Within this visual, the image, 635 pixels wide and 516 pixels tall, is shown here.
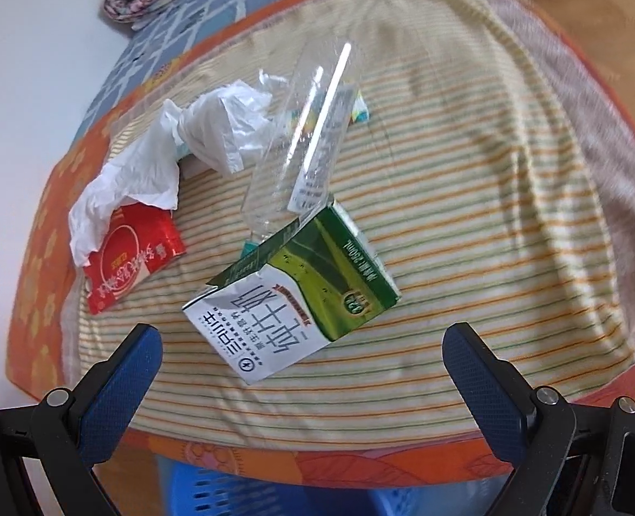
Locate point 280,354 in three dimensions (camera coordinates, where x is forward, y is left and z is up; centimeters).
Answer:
(18.2, 2.1, -5.5)

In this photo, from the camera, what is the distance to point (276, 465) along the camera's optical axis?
198 millimetres

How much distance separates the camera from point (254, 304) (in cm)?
17.6

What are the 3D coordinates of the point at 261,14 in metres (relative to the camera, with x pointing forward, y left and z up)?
(0.439, 0.090, 0.400)

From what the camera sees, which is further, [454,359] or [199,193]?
[199,193]

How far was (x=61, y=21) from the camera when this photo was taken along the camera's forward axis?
74.5 centimetres

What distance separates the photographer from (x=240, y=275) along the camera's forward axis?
0.18m

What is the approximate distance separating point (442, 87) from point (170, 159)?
0.784 ft

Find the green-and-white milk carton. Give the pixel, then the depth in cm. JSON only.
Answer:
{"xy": [293, 302], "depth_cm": 17.6}

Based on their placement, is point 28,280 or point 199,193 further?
point 28,280

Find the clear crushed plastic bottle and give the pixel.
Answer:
(309,139)

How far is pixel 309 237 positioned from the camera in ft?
0.52

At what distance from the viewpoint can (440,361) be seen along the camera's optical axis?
0.583ft

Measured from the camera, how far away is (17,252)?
64.6cm

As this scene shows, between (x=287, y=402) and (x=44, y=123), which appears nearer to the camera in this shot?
(x=287, y=402)

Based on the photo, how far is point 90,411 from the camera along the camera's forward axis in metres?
0.06

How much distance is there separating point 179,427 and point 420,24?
1.423ft

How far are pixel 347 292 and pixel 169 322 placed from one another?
0.18 metres

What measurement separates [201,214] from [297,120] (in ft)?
0.45

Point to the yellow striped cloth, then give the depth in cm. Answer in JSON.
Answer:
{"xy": [472, 206], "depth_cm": 19.5}
